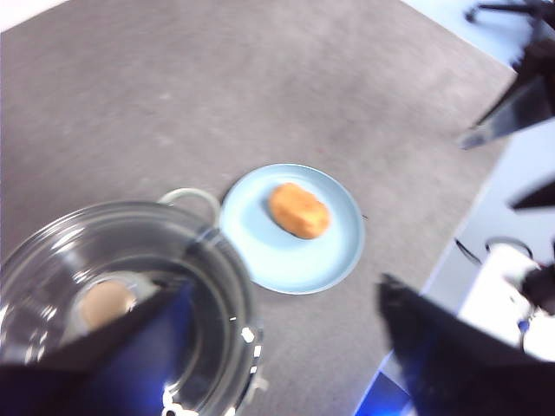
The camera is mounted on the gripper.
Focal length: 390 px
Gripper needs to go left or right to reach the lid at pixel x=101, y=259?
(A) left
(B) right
(A) left
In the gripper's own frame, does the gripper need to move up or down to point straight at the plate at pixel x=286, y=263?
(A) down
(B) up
(A) down
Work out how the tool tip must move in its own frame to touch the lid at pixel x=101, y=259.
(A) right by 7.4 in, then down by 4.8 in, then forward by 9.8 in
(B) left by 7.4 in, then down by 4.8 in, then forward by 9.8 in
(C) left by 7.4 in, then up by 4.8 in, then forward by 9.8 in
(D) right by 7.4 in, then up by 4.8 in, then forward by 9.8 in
(B) left by 7.4 in, then down by 4.8 in, then forward by 9.8 in
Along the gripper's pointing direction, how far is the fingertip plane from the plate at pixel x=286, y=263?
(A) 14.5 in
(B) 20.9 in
(A) 14.5 in
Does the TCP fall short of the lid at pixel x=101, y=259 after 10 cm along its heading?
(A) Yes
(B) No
(A) Yes
